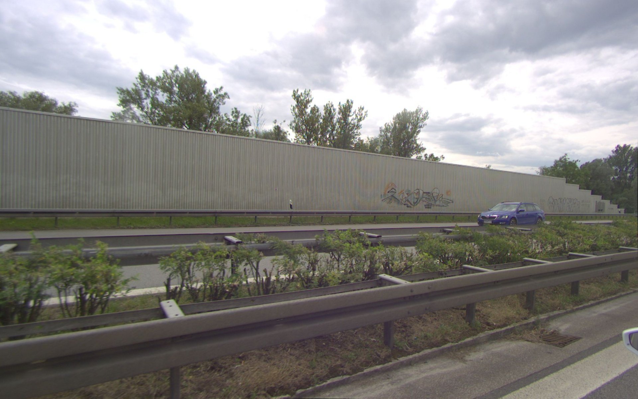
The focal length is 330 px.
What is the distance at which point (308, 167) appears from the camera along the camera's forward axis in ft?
65.7

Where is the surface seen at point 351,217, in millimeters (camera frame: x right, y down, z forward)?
(1865, 936, 20450)

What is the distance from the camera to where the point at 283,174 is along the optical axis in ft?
62.9

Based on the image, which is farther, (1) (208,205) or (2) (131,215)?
(1) (208,205)

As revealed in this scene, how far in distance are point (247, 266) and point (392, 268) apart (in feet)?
6.07

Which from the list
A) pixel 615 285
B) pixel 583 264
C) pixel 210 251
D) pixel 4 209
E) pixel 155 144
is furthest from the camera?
pixel 155 144

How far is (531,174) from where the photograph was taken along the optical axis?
3474cm

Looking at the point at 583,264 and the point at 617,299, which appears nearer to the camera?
the point at 583,264

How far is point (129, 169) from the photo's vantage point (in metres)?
15.0

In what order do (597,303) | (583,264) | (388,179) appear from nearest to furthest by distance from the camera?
(583,264), (597,303), (388,179)

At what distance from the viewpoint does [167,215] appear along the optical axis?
47.7 ft

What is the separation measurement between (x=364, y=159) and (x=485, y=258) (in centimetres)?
1772

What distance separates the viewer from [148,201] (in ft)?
51.0

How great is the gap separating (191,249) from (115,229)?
10.9 m

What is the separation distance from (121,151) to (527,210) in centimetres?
2085

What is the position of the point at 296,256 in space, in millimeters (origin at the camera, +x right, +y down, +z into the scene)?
(-282, 595, 3710)

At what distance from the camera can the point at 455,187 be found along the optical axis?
91.4 ft

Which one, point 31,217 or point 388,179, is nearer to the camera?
point 31,217

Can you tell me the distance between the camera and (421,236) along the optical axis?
4.88 m

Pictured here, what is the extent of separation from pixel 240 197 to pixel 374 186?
967cm

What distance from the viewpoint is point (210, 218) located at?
16.1 meters

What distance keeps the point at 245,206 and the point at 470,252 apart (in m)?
14.8

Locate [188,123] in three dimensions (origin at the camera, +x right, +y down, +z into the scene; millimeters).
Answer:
(-15105, -8606, 37282)
